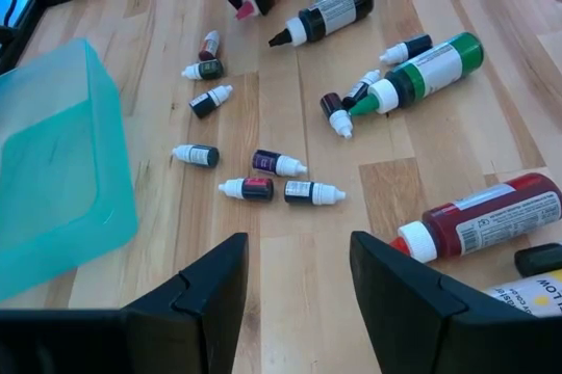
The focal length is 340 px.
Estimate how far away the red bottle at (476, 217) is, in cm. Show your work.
Real size: about 3.3 cm
Endpoints: (468, 196), (487, 246)
Size in the image = sqrt((487 - 468)^2 + (246 - 196)^2) = 53 px
Distance from the camera = focal length * real size / size in the image = 340 * 3.3 / 53 = 21.2 cm
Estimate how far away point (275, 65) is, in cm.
37.7
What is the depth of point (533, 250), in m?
0.210
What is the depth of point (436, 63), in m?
0.281
